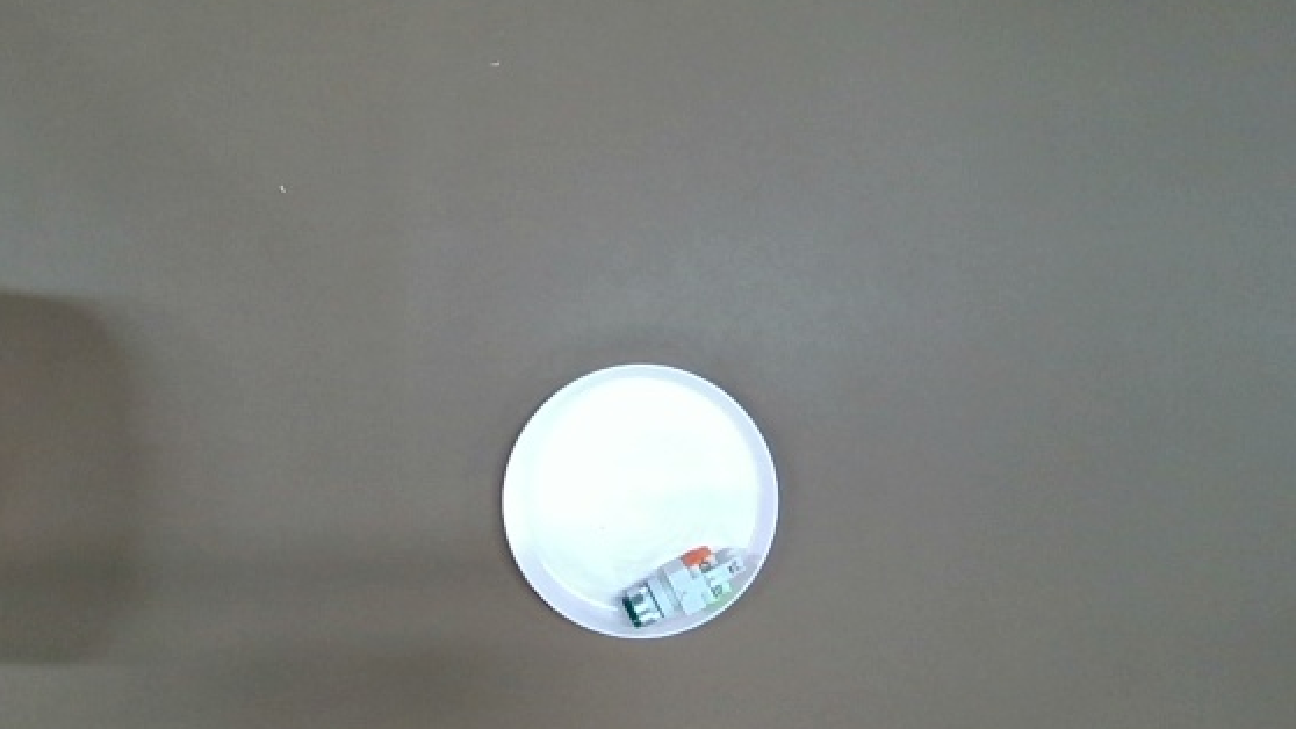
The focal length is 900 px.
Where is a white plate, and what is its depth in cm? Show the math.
Position in the image: (637, 465)
Endpoints: (502, 501), (776, 501)
Apparent size = 776 - 502 = 274 px
Real size ≈ 18.6 cm
Depth = focal length * real size / apparent size = 900 * 18.6 / 274 = 61.1 cm
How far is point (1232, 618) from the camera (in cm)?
62.2
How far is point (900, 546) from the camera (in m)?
0.621
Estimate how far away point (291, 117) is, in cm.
60.9
